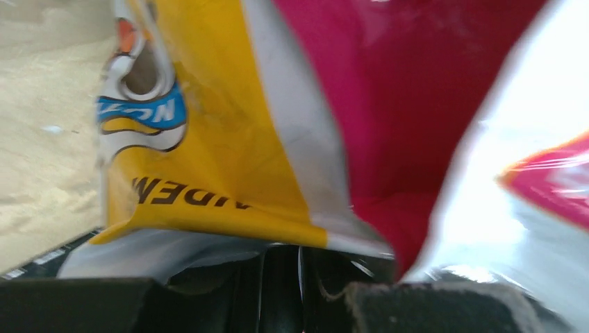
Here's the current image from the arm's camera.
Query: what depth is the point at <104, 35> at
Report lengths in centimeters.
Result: 16.4 centimeters
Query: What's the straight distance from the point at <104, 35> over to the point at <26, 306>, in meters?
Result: 0.180 meters
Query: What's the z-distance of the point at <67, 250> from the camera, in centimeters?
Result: 24.6 centimeters
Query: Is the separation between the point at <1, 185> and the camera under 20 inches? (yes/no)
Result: yes
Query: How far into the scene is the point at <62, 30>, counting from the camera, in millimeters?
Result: 151 millimeters
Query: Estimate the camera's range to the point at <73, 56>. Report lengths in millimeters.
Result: 161 millimeters
